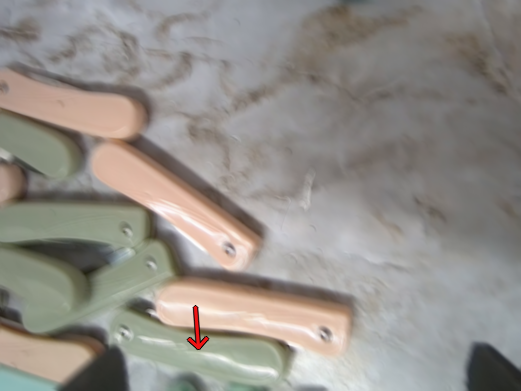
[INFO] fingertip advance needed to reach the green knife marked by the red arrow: 2.2 in.
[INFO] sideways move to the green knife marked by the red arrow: Left: 2.0 in.
